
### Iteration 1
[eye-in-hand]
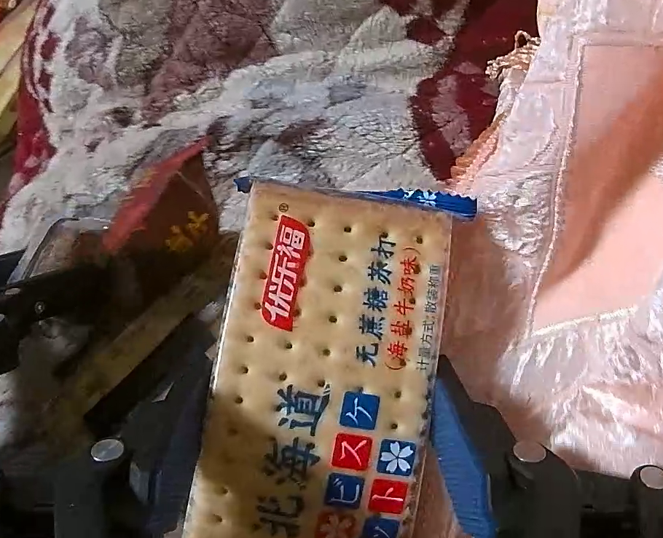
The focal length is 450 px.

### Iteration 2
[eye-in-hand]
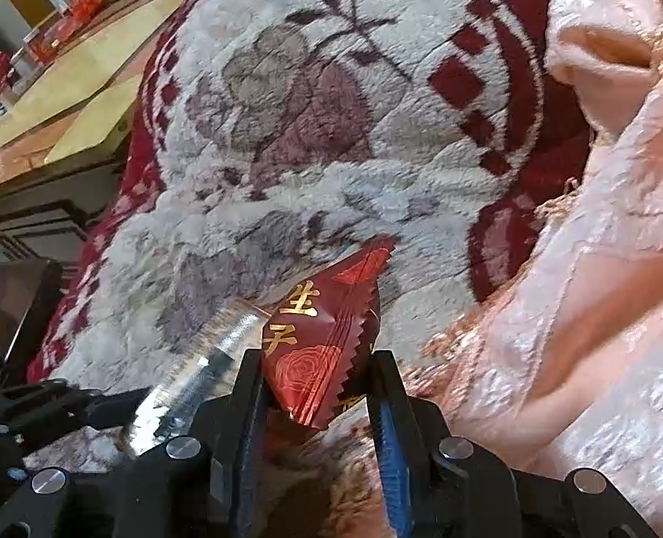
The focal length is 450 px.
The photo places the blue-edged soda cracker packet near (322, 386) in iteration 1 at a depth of 0.104 m.
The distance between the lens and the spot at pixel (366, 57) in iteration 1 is 0.233 m.
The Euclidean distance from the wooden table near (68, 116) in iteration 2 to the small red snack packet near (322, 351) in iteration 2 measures 0.743 m.
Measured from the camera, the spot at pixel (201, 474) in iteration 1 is 0.096 m away.
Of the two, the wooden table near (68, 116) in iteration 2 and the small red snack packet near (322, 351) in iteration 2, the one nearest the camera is the small red snack packet.
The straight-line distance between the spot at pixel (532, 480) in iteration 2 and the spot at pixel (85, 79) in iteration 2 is 0.963 m.
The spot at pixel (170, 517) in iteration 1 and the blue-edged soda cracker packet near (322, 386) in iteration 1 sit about 0.047 m from each other.
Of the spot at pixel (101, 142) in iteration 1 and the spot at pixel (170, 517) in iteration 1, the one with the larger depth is the spot at pixel (101, 142) in iteration 1.
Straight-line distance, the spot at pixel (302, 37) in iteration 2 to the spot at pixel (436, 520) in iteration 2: 0.334 m.
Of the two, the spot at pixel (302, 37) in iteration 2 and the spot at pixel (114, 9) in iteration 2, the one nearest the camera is the spot at pixel (302, 37) in iteration 2.
